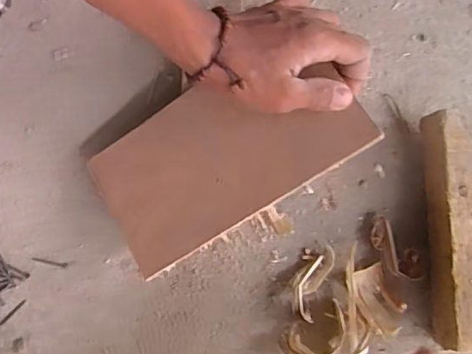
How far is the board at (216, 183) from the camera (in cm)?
39.0
